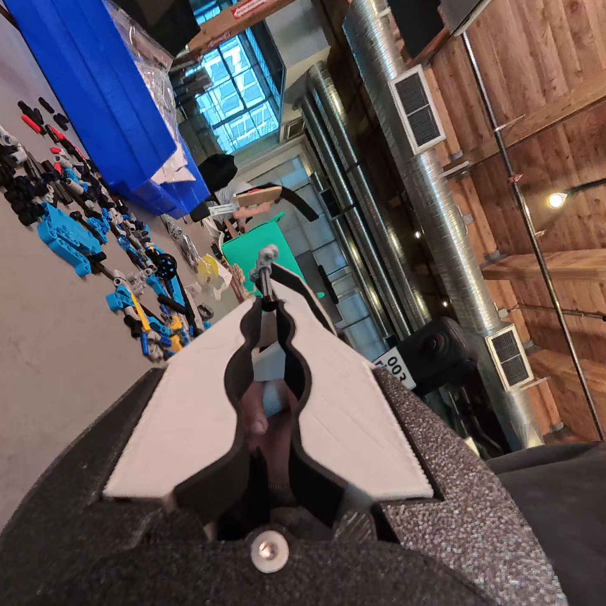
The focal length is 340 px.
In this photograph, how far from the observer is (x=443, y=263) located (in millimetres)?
3972

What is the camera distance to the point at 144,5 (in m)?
0.392

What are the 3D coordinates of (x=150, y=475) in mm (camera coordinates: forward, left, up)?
(61, 30, -34)

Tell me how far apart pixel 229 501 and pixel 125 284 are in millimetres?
285

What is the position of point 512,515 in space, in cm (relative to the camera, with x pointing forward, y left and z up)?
(6.1, -3.7, -3.9)

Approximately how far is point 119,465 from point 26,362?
143 mm

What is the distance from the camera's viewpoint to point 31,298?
0.185 metres

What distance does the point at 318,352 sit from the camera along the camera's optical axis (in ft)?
0.331

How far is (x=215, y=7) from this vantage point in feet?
17.132

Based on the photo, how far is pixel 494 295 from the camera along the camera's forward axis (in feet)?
14.702

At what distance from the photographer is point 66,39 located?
0.393 metres

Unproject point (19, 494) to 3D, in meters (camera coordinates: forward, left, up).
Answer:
(0.121, 0.116, -0.079)

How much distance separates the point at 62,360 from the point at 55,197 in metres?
0.161

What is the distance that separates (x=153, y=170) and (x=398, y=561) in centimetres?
45.2

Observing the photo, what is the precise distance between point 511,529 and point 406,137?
12.894 ft

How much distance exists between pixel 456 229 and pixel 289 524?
390.4 cm

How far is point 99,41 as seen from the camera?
39.2cm

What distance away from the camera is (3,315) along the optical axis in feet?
0.528
